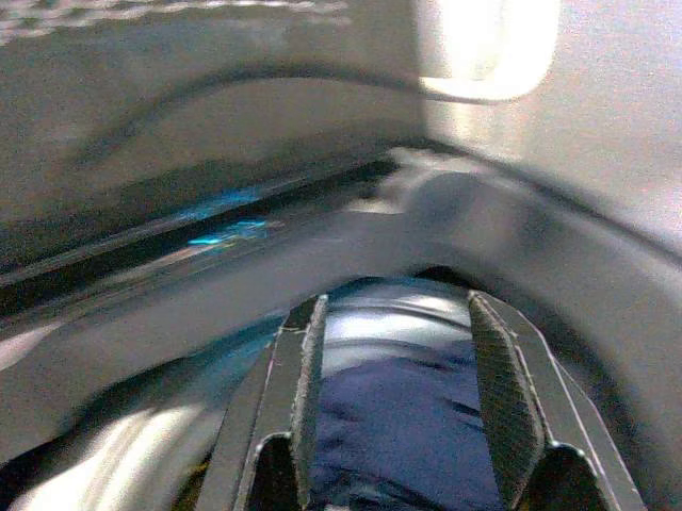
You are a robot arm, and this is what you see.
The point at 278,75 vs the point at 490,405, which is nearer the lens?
The point at 490,405
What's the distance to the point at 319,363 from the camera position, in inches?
3.7in
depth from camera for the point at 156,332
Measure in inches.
11.5in
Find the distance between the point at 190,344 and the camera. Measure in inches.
12.5in
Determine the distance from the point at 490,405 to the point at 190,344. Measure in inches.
10.7in
